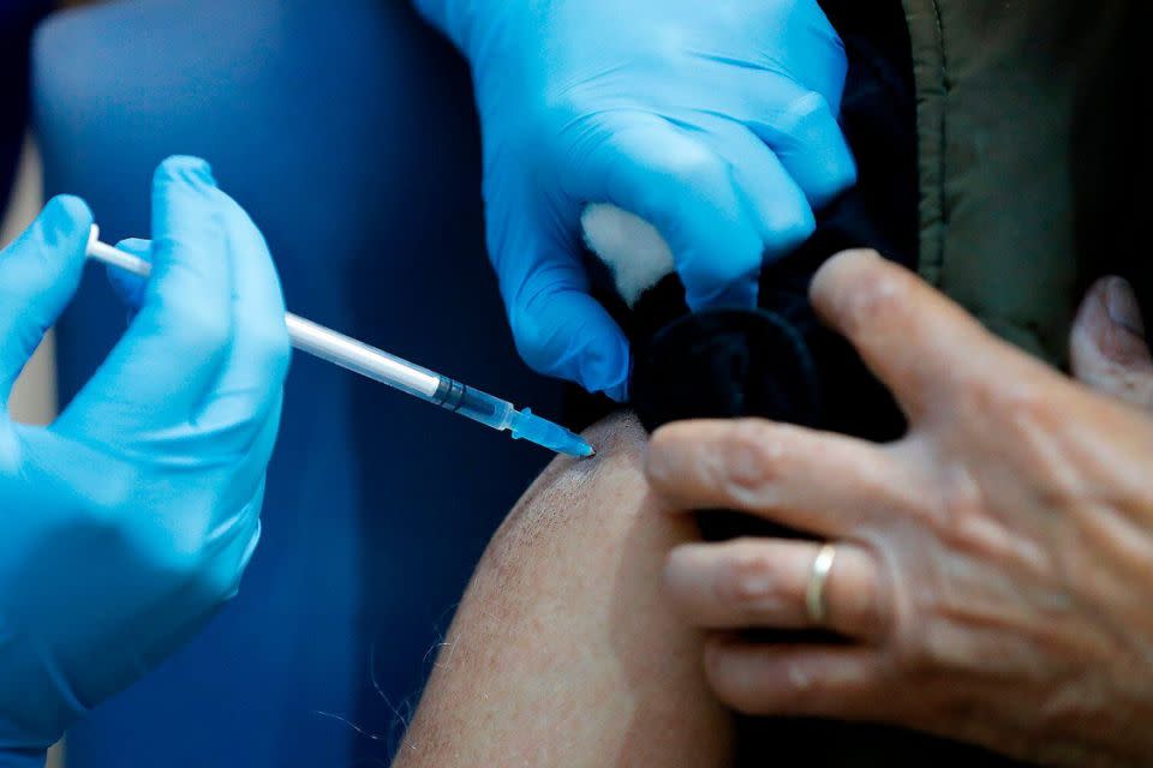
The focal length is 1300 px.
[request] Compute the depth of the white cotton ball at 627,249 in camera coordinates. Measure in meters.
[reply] 0.29 meters.
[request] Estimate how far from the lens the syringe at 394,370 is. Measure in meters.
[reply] 0.29 meters.
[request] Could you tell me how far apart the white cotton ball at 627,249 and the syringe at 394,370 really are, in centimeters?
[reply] 6 centimeters.
